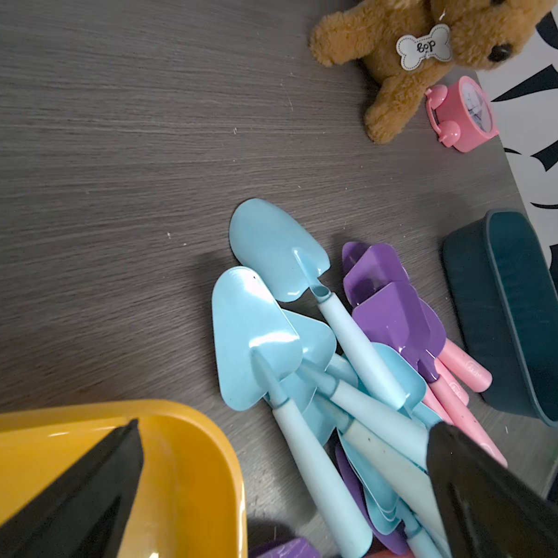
Which would be the incorrect pick if the instruction was 'take the one on the left in this view', the pale handle at pixel 346,524 or the blue shovel at pixel 256,338? Answer: the pale handle
Suppose the pale handle at pixel 346,524 is pushed on its left side, camera view. Does it slide toward the blue shovel at pixel 256,338? Answer: no
